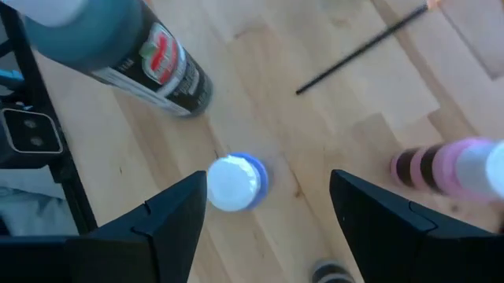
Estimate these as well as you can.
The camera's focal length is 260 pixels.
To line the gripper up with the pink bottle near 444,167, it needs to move 93 millimetres right.
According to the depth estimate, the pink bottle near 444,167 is 136 millimetres from the camera.
